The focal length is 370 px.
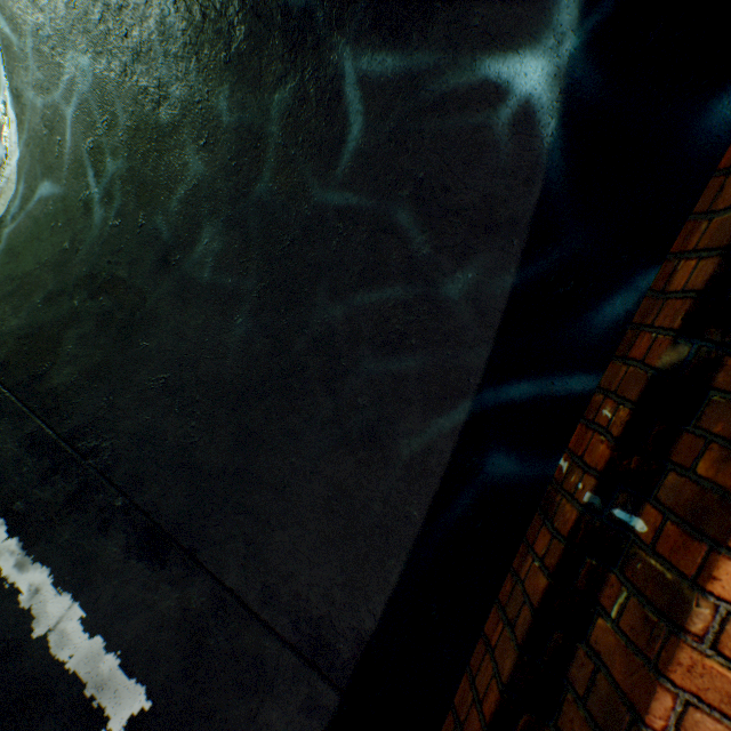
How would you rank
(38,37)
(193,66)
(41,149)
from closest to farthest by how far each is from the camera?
(193,66) < (38,37) < (41,149)

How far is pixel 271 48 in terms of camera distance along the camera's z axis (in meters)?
1.63

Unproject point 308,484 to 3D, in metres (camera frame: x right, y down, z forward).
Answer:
(-0.25, 0.52, 1.60)

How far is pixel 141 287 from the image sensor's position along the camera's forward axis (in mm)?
2238

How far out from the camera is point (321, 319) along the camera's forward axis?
174 centimetres

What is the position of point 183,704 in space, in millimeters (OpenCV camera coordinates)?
(-644, 1197, 1292)

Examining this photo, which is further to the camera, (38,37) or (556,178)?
(38,37)

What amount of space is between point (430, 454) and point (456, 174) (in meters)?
1.10

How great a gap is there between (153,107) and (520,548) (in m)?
2.89

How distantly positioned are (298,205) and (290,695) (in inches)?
78.4

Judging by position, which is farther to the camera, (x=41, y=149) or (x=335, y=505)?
(x=41, y=149)

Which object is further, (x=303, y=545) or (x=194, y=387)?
(x=194, y=387)

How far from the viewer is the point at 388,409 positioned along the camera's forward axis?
1572mm

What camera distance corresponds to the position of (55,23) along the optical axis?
232cm

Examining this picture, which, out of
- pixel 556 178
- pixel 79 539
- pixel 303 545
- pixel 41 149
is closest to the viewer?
pixel 556 178

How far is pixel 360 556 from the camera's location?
145cm

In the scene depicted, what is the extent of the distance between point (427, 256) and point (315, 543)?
127 centimetres

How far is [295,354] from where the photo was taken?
178 centimetres

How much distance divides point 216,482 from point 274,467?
30cm

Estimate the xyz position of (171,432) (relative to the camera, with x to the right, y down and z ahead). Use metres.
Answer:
(-0.99, 0.34, 1.87)

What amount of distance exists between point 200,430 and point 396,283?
3.96ft

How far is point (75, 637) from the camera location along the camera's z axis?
143cm

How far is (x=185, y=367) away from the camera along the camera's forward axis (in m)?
1.99
